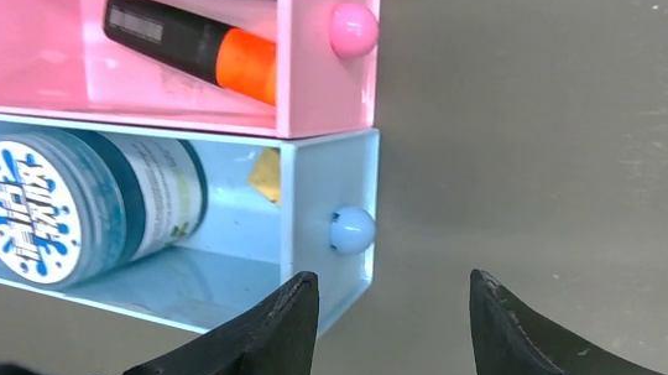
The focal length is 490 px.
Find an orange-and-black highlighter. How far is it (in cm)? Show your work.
Location: (218, 53)
Edge pixels: (184, 71), (203, 16)
Span in the image = sqrt((203 - 184)^2 + (71 - 16)^2) = 58 px
Real span: about 2.6 cm
Distance from the camera = focal length * real span / span in the image = 490 * 2.6 / 58 = 22.0 cm
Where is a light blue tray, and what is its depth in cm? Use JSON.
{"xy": [251, 243], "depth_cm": 24.4}
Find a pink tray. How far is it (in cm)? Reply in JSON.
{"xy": [53, 66], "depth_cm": 23.8}
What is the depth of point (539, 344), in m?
0.088
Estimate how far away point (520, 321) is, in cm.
10.1
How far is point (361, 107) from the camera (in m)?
0.201
